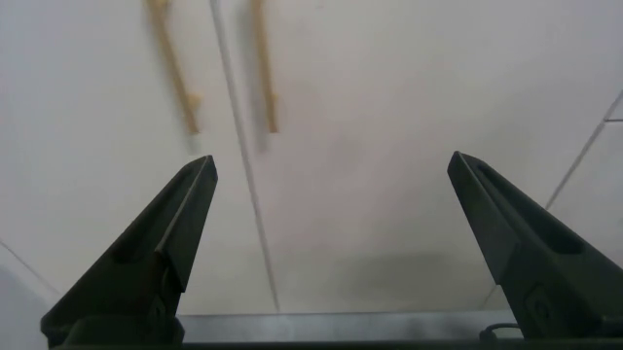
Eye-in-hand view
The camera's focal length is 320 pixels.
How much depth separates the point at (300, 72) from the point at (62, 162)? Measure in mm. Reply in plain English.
Close to 66 millimeters.
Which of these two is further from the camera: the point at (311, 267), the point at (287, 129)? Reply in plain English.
The point at (311, 267) lies farther out.
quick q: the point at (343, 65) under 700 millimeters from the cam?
yep
